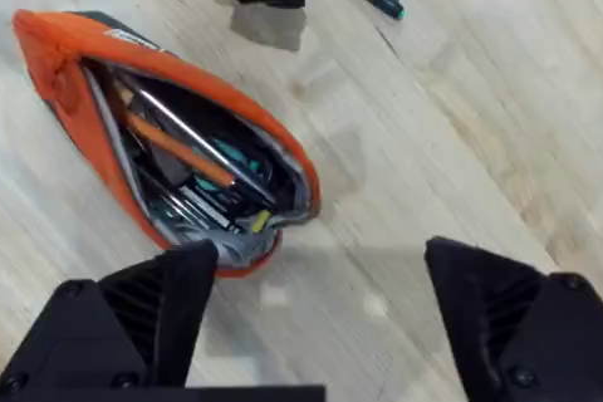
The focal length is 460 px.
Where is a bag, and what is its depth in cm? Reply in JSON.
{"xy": [62, 74], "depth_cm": 28.0}
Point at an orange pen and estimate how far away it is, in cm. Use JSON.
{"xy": [172, 146], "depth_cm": 31.8}
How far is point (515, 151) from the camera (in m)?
0.39
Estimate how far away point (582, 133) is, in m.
0.39
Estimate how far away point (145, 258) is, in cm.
35.5
